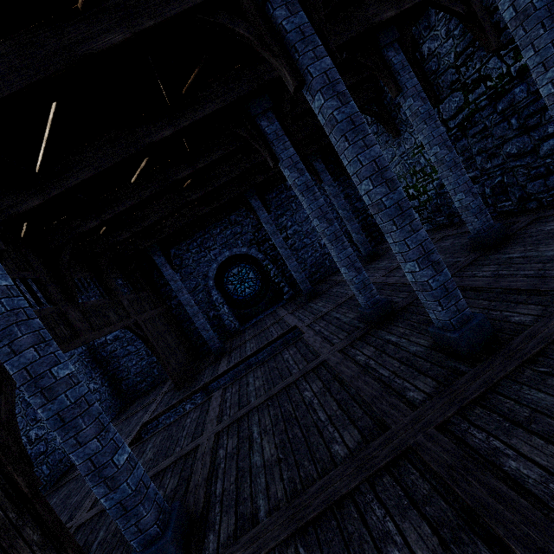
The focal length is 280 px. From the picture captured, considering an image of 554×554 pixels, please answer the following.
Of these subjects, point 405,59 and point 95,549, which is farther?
point 405,59

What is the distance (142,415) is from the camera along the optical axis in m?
10.2

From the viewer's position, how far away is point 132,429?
922cm

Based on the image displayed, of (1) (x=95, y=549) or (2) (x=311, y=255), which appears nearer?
(1) (x=95, y=549)

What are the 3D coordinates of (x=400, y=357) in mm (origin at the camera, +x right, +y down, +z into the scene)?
(1993, 1308, 4477)

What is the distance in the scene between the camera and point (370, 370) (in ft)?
15.2

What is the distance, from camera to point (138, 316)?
10.0 meters

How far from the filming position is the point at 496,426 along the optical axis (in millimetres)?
2617

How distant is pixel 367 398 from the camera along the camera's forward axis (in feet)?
13.0

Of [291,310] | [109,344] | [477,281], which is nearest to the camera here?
[477,281]

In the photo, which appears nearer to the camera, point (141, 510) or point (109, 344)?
point (141, 510)

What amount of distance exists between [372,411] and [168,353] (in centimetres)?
888

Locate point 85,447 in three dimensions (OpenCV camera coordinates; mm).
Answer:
(-2135, 1903, 3084)

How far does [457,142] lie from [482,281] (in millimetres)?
5775

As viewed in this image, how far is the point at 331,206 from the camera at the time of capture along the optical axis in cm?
1516

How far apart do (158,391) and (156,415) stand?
3.35 meters

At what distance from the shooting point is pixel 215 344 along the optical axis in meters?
11.7

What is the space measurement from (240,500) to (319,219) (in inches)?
194

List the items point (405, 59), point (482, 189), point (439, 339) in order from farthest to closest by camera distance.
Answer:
point (482, 189), point (405, 59), point (439, 339)

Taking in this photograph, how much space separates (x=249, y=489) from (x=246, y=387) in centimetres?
338

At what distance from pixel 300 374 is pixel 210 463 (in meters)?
2.29

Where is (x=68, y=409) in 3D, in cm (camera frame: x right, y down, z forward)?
(-230, 147, 306)

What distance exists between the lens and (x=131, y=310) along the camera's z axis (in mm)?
9711
